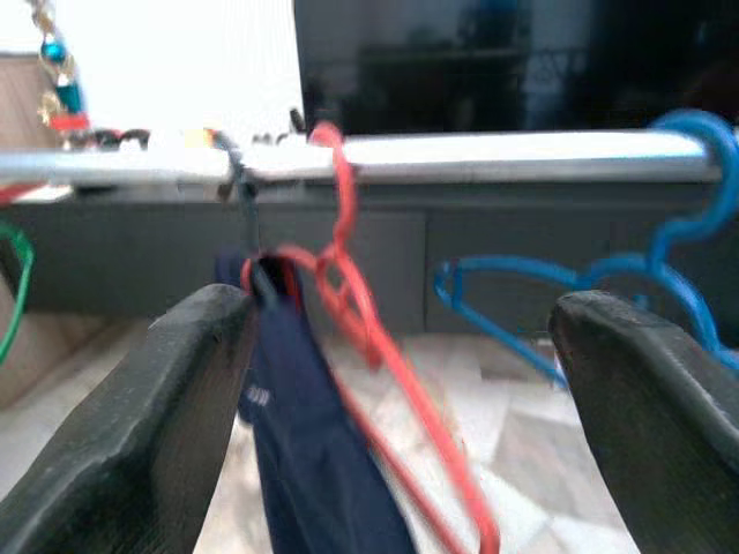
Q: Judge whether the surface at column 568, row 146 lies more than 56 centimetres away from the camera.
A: nope
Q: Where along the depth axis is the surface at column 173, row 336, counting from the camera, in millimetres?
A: Close to 73 millimetres.
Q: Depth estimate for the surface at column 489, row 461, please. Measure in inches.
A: Roughly 40.0 inches from the viewpoint.
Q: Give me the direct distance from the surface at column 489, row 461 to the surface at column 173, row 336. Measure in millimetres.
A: I'd say 1057 millimetres.
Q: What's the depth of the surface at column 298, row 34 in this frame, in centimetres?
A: I'd estimate 101.9 centimetres.
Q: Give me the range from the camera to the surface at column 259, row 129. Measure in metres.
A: Somewhere near 1.253 metres.
